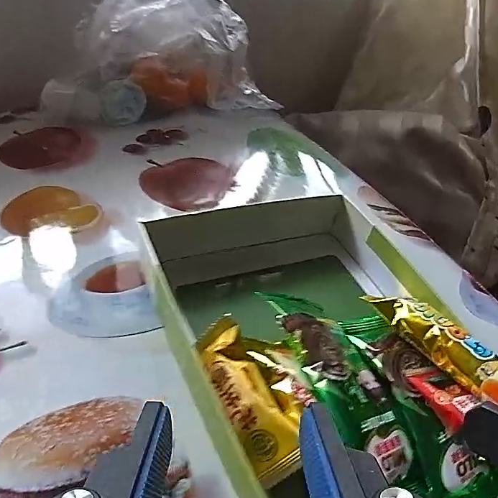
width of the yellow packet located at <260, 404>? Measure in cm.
3.4 cm or so.
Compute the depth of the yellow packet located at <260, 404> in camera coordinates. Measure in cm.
About 18.8 cm.
